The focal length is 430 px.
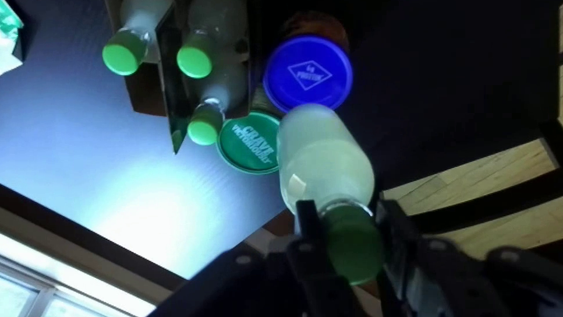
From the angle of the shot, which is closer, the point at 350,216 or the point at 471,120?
the point at 350,216

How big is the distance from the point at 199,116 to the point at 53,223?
0.936 metres

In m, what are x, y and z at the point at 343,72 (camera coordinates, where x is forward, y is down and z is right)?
(0.411, -0.081, 0.058)

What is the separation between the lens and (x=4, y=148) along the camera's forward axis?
0.597 metres

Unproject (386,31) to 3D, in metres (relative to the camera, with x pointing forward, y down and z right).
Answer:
(0.445, -0.129, 0.107)

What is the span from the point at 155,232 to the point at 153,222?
24mm

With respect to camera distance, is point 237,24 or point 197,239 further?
point 197,239

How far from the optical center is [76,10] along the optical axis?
457 millimetres

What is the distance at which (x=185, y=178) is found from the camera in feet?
1.989

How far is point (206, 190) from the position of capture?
61.8cm

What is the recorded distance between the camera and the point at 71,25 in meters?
0.468

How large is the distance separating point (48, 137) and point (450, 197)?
4.418ft

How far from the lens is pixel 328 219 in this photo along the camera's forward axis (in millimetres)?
158

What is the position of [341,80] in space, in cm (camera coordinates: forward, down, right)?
(41.6, -7.5, 5.8)

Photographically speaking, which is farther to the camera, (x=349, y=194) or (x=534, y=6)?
(x=534, y=6)

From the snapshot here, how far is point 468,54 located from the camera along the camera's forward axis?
0.454 meters

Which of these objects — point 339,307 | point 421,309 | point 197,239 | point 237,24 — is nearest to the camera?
point 339,307

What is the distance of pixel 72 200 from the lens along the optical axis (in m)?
0.656

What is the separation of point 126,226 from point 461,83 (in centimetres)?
53.3

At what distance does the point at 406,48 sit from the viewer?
1.494 ft

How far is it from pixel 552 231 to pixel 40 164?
184.6 cm

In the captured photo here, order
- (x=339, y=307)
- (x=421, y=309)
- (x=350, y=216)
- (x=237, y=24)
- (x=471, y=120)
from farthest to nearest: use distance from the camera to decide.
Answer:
1. (x=471, y=120)
2. (x=237, y=24)
3. (x=350, y=216)
4. (x=421, y=309)
5. (x=339, y=307)

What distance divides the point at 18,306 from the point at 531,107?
141.0cm
